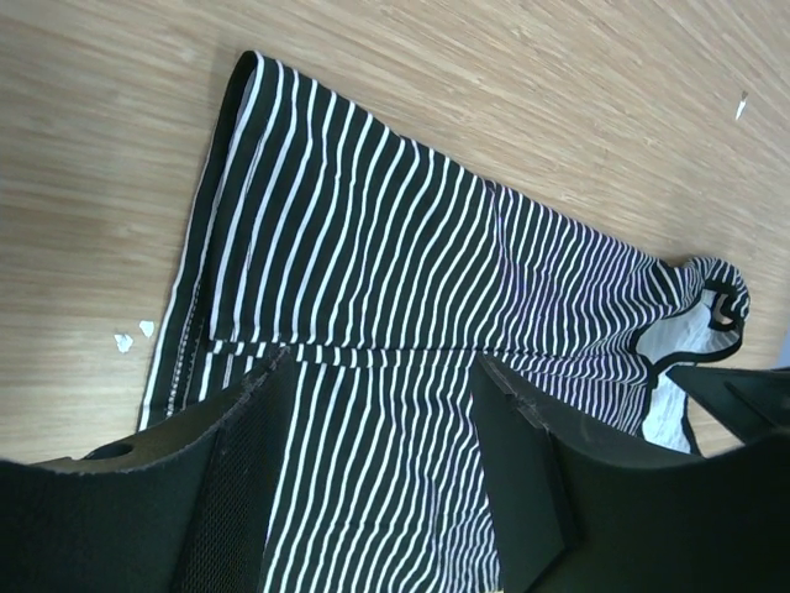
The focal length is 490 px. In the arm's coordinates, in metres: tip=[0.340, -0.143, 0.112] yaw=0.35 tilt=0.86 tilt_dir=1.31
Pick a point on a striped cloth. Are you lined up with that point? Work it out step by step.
Striped cloth: pixel (343, 243)
Where the gripper would land if lowered straight down: (273, 302)
Gap right in the picture ~ 0.038 m
Gap up in the picture ~ 0.025 m
Picture right, in the arm's axes = (cos(yaw), sin(yaw)) = (cos(0.35), sin(0.35)) = (0.939, 0.343)
Picture up, in the arm's axes = (-sin(yaw), cos(yaw)) = (-0.343, 0.939)
Move = gap right * picture right + gap up * picture up = 0.038 * (0.939, 0.343) + 0.025 * (-0.343, 0.939) = (0.027, 0.037) m
Goal = tip + move = (0.340, -0.143) + (0.027, 0.037) = (0.367, -0.106) m
Distance to move = sqrt(0.027**2 + 0.037**2) = 0.046 m
Lined up (within 0.02 m)? 0.046 >= 0.02, so no
